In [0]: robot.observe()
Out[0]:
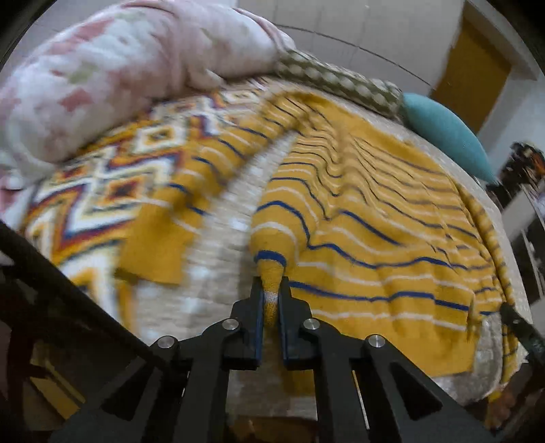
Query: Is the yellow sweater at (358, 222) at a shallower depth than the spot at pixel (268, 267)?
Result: No
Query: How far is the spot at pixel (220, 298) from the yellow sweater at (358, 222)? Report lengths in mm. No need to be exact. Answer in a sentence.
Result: Going straight from the spot at pixel (220, 298) to the yellow sweater at (358, 222) covers 150 millimetres.
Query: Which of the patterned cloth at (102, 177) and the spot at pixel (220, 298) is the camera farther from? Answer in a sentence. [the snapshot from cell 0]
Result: Between the patterned cloth at (102, 177) and the spot at pixel (220, 298), the object deeper in the scene is the patterned cloth at (102, 177).
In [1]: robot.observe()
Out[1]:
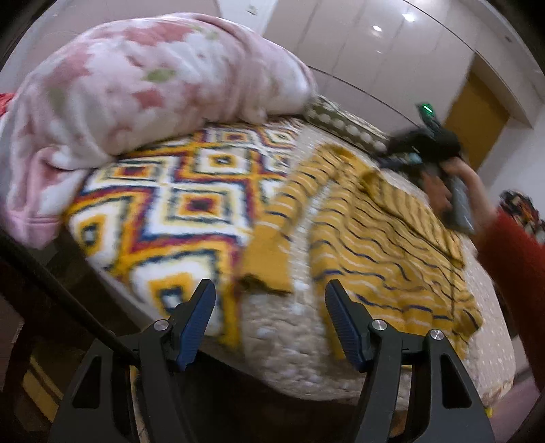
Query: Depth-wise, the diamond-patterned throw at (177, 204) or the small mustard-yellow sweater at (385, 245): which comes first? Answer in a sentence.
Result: The nearer to the camera, of the diamond-patterned throw at (177, 204) and the small mustard-yellow sweater at (385, 245), is the diamond-patterned throw.
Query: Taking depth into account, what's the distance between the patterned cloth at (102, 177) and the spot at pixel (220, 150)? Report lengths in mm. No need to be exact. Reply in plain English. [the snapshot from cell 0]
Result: Straight-line distance, the patterned cloth at (102, 177) to the spot at pixel (220, 150): 164 millimetres.
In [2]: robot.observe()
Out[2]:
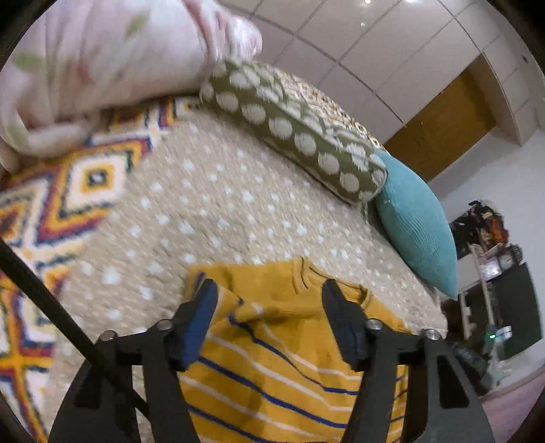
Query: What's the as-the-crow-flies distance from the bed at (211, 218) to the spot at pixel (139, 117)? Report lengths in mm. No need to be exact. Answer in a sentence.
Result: The vector from the bed at (211, 218) to the spot at pixel (139, 117) has a length of 225 millimetres.
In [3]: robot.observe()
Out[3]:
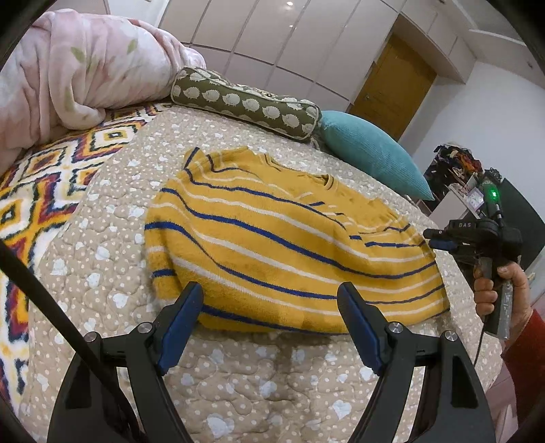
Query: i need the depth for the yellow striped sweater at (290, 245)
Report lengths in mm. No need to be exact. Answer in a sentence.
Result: Along the camera's viewing axis, the yellow striped sweater at (290, 245) is 177 millimetres out.
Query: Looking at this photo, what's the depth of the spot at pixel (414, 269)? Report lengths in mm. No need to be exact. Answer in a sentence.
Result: The spot at pixel (414, 269) sits 244 millimetres from the camera.
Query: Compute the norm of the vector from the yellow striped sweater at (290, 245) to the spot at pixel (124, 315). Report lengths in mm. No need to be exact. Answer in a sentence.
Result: A straight line from the yellow striped sweater at (290, 245) to the spot at pixel (124, 315) would be 142 millimetres long.
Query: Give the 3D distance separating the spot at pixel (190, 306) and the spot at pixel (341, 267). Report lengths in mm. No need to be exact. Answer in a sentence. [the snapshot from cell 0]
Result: The spot at pixel (190, 306) and the spot at pixel (341, 267) sit about 124 millimetres from each other.
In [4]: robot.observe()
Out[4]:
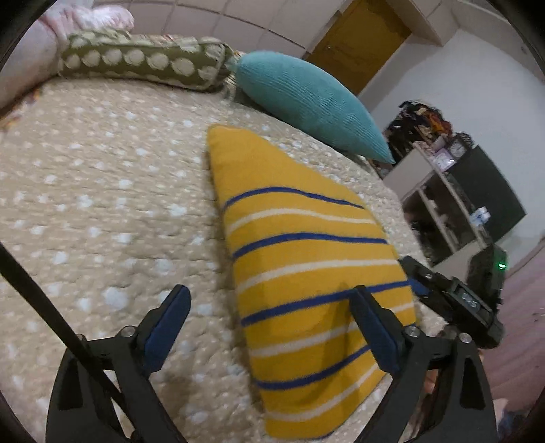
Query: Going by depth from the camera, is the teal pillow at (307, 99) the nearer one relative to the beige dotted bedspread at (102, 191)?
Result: No
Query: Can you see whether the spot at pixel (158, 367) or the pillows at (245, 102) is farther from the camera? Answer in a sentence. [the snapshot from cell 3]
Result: Of the spot at pixel (158, 367) and the pillows at (245, 102), the one sitting further away is the pillows at (245, 102).
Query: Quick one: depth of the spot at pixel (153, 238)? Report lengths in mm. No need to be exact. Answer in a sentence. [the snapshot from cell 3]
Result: The distance between the lens and the spot at pixel (153, 238) is 136 millimetres.
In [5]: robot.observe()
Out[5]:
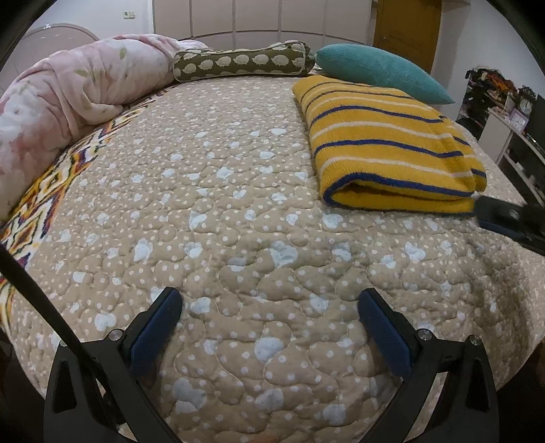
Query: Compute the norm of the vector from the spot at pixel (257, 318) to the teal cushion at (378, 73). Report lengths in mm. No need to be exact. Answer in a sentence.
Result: distance from the spot at pixel (257, 318) to the teal cushion at (378, 73) is roughly 594 millimetres
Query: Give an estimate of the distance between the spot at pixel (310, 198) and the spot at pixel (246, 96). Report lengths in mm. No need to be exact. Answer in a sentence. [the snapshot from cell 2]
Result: Taking depth into account, the spot at pixel (310, 198) and the spot at pixel (246, 96) are 210 millimetres apart.
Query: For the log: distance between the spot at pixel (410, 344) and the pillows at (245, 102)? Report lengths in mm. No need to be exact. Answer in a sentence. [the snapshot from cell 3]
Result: The spot at pixel (410, 344) and the pillows at (245, 102) are 527 millimetres apart.
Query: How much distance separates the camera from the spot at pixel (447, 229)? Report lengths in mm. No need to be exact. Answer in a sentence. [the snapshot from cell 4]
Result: The depth at the spot at pixel (447, 229) is 1130 millimetres.
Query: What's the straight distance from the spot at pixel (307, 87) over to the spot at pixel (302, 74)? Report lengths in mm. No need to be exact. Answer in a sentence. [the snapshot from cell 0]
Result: A straight line from the spot at pixel (307, 87) to the spot at pixel (302, 74) would be 45 millimetres long.
